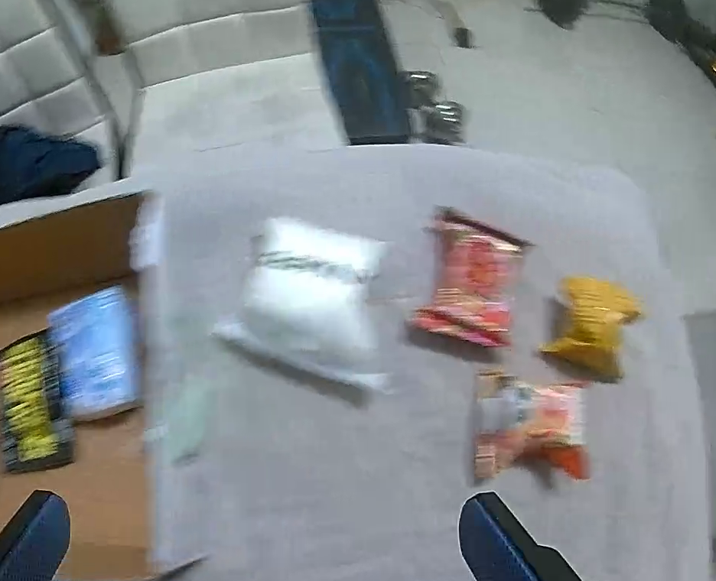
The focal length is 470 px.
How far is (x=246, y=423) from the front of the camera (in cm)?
34.2

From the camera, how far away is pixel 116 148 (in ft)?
2.793

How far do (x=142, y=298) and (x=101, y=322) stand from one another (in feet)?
0.164

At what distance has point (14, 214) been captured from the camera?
407mm

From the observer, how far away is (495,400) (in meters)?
0.352

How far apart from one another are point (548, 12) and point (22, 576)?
244.8 cm

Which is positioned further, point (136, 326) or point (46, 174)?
point (46, 174)

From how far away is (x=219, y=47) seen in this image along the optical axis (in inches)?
34.90

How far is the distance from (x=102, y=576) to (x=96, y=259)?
243 mm

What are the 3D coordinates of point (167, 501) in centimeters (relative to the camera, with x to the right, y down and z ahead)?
(-14.0, 15.8, 30.8)

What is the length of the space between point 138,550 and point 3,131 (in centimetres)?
89.8

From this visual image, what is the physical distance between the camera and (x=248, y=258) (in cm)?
39.3

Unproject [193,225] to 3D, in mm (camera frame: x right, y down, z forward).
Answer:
(-144, -61, 400)

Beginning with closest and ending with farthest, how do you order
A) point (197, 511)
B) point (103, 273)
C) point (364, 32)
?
point (197, 511)
point (103, 273)
point (364, 32)

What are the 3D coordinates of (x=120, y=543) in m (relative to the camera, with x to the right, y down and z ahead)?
(-0.178, 0.194, 0.292)

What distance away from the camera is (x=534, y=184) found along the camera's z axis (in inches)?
17.52

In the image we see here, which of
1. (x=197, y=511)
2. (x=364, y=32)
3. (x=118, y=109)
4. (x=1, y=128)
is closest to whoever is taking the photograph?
(x=197, y=511)

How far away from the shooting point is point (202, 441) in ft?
1.087

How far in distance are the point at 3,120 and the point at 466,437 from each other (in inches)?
40.87

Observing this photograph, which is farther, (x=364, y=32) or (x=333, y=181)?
(x=364, y=32)

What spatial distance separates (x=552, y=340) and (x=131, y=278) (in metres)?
0.367

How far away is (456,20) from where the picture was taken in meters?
1.679

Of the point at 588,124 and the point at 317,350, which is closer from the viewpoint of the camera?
the point at 317,350
